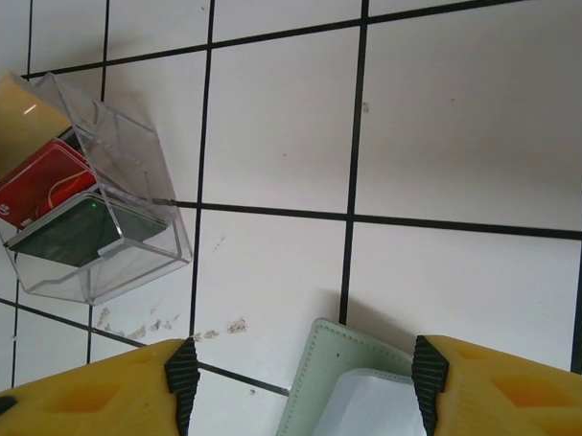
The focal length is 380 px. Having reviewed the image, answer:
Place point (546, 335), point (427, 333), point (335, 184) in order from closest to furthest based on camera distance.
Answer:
point (546, 335) < point (427, 333) < point (335, 184)

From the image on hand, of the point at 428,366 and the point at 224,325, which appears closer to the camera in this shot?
the point at 428,366

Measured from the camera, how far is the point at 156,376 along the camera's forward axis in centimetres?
7.2

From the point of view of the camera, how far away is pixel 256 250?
0.721 feet

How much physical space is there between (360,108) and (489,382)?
15.1cm

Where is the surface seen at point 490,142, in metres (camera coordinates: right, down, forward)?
(0.088, -0.033, 0.164)

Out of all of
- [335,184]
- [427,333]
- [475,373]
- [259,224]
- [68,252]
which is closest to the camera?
[475,373]

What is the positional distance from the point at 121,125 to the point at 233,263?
0.119 metres

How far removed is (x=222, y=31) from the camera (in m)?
0.232

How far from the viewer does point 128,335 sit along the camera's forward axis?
26.8 cm

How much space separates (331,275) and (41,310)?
0.263 meters

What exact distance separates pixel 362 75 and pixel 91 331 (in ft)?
0.867

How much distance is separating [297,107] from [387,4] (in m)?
0.067

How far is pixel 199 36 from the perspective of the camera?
0.240 metres

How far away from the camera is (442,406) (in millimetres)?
76

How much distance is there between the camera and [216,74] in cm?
23.4

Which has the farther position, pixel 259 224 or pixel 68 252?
pixel 68 252

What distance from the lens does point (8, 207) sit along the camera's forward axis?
0.240 m

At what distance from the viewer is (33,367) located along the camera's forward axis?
32.2 centimetres

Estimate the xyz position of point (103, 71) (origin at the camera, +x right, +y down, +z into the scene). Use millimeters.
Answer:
(-141, -110, 283)

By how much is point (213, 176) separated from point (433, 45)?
14.1 cm

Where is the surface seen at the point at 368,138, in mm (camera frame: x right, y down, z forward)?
(39, -40, 190)

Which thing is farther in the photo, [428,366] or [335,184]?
[335,184]
